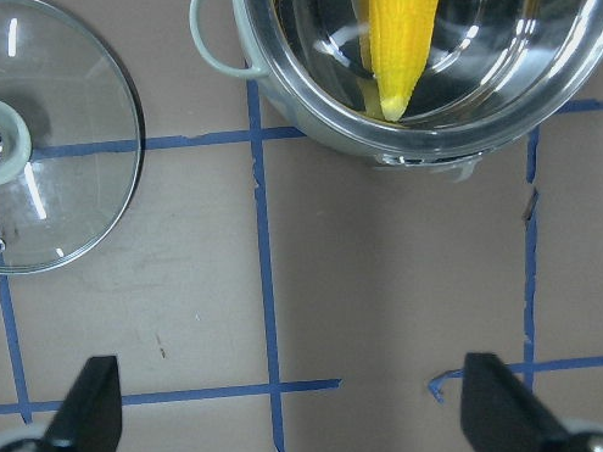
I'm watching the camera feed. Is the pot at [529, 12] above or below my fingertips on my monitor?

above

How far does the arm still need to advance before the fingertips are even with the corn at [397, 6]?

25.4 cm

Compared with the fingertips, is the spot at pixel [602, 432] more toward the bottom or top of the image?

bottom

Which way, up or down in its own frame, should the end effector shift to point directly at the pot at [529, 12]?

up

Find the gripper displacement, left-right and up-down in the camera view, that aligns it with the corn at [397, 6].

right by 8.1 cm and up by 13.8 cm

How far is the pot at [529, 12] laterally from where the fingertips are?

right by 17.3 cm

